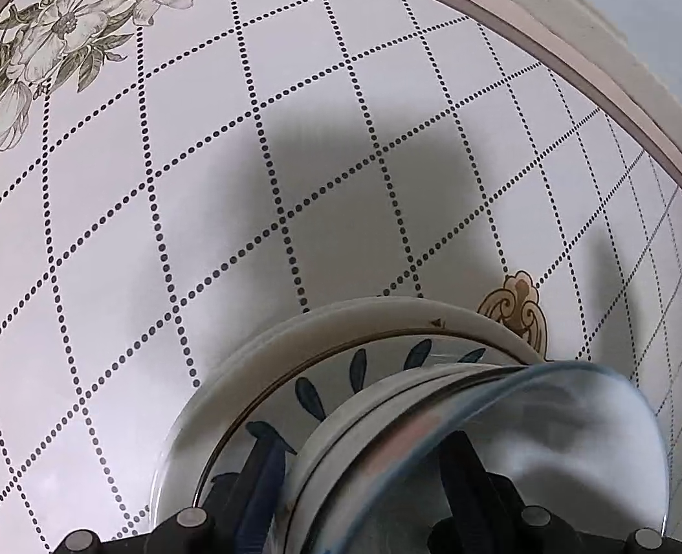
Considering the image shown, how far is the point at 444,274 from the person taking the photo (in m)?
0.20

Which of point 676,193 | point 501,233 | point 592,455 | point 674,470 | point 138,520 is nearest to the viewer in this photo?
point 592,455

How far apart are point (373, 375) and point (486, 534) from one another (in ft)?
0.25

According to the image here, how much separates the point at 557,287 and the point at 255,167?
188mm

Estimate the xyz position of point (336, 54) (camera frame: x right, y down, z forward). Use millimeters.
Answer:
(-4, -131, 207)

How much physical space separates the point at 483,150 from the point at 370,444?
19.7 cm

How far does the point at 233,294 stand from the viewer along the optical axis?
17.4 centimetres

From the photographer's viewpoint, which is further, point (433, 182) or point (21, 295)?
point (433, 182)

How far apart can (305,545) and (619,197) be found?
0.32 meters

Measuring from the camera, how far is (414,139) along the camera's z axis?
0.21 meters

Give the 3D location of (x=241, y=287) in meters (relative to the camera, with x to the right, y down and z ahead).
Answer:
(-0.045, 0.004, 0.175)

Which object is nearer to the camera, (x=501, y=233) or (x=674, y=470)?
(x=501, y=233)

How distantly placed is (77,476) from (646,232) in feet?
1.39

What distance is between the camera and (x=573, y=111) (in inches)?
10.03

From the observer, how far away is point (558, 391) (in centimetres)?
9.4

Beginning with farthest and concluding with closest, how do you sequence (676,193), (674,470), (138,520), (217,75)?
(676,193) > (674,470) > (217,75) > (138,520)

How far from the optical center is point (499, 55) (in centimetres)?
24.2

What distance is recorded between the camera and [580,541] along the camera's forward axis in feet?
0.19

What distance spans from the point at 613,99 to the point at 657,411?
281mm

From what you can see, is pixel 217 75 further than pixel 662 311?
No

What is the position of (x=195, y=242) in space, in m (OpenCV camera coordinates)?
(-0.066, -0.017, 0.173)

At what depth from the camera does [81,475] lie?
14.2 centimetres

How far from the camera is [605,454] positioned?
9.3 centimetres
